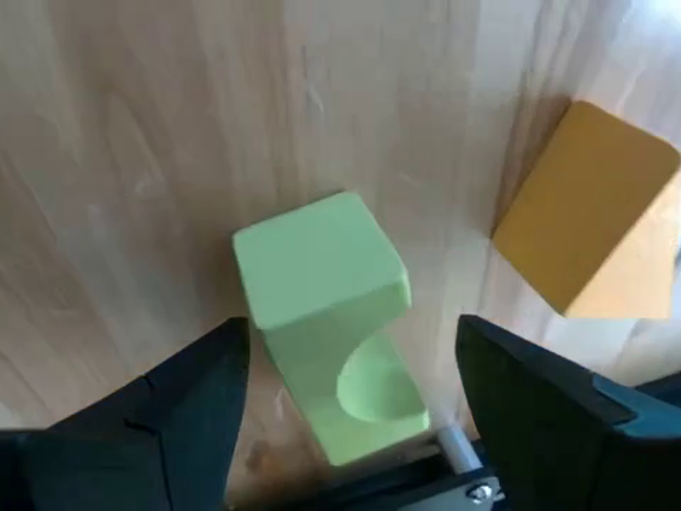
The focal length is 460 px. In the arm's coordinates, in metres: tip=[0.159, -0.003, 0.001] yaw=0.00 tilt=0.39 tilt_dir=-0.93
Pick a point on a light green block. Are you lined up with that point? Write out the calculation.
Light green block: at (324, 290)
Spot straight below the gripper: (344, 299)
Offset right in the image ~ -0.012 m
Offset up in the image ~ 0.027 m
Image right, in the arm's axes = (cos(yaw), sin(yaw)) = (cos(0.00), sin(0.00)) = (1.000, 0.000)
Image up, in the arm's axes = (-sin(yaw), cos(yaw)) = (0.000, 1.000)
Move = offset right * image right + offset up * image up = -0.012 * (1.000, 0.000) + 0.027 * (0.000, 1.000) = (-0.012, 0.027) m
Goal = tip + move = (0.159, -0.003) + (-0.012, 0.027) = (0.147, 0.024) m
Distance to move = sqrt((-0.012)**2 + 0.027**2) = 0.030 m
Lined up (within 0.02 m)? 0.030 >= 0.02, so no
